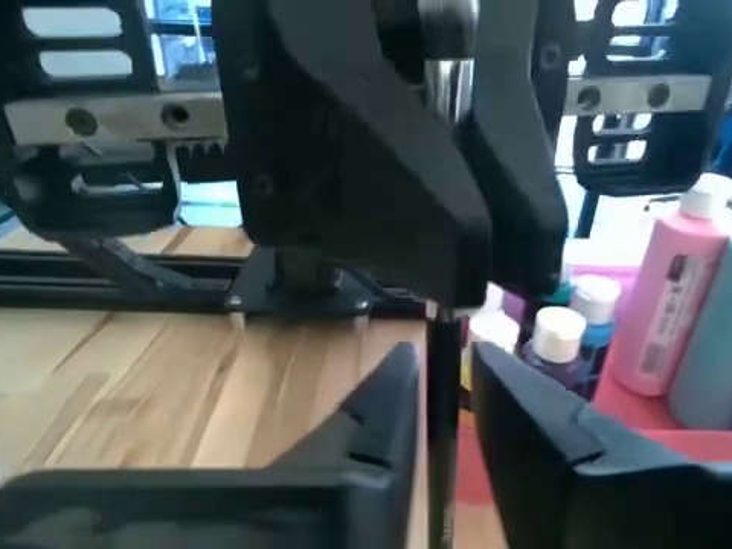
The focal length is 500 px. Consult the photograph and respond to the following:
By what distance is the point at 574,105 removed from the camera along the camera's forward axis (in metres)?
0.123

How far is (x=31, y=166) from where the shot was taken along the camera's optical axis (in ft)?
0.405

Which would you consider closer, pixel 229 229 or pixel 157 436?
pixel 157 436

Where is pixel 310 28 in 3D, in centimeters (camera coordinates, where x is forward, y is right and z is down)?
(8.7, -0.9, -4.3)

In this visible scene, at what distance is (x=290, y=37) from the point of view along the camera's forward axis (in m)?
0.086

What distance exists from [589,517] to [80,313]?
19.00 inches

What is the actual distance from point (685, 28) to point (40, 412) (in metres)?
0.410

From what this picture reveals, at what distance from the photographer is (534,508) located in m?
0.071

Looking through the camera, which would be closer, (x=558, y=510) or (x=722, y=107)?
(x=558, y=510)

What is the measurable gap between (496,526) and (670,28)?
0.826 ft

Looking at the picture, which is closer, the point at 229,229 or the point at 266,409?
the point at 266,409

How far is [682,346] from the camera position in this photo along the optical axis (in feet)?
1.059

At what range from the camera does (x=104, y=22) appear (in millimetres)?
115

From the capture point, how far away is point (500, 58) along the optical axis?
0.088m

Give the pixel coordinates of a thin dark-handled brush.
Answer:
(443, 359)

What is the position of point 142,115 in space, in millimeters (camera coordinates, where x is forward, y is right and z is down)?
(115, -50, -36)

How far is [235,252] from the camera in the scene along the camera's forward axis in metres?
0.549

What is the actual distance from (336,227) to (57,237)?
82mm
